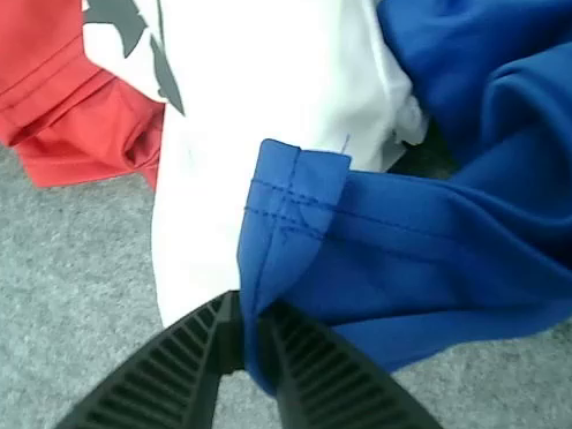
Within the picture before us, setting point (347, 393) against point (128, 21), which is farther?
point (128, 21)

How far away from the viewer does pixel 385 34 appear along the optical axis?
0.183 meters

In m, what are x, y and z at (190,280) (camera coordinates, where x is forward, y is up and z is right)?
(0.198, -0.025, -0.036)

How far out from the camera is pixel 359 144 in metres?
0.171

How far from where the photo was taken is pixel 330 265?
5.74 inches

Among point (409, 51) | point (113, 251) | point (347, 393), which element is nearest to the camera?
point (347, 393)

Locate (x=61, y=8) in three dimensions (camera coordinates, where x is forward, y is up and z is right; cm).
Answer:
(21.6, 8.5, -9.3)

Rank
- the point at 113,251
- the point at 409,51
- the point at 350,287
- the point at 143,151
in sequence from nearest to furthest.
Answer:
the point at 350,287 → the point at 409,51 → the point at 143,151 → the point at 113,251

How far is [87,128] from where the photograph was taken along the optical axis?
0.223 meters

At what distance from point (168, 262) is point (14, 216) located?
0.341ft

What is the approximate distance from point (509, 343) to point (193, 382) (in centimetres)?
16.7

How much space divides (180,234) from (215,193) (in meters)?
0.039

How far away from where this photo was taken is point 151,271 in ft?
0.805

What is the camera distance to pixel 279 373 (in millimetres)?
107

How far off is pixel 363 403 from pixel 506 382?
0.157 m

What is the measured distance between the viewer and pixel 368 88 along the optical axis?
166 mm

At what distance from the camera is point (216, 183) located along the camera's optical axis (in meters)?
0.174

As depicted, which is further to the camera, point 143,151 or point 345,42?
point 143,151

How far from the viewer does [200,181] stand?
0.588 ft

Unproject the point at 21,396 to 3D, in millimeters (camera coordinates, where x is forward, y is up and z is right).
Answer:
(259, -91, -132)

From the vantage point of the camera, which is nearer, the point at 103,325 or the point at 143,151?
the point at 143,151

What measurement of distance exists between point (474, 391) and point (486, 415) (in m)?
0.011

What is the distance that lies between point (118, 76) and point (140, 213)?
0.219 ft
